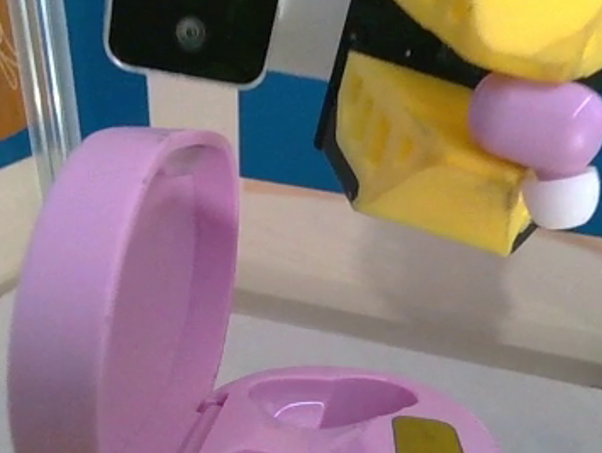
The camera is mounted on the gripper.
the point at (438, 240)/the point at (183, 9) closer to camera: the point at (183, 9)
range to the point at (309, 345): 26.5in
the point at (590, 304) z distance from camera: 25.9in
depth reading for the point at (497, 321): 27.6in
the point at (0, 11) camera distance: 28.6in
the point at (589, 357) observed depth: 26.6in
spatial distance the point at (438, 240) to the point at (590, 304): 6.6in
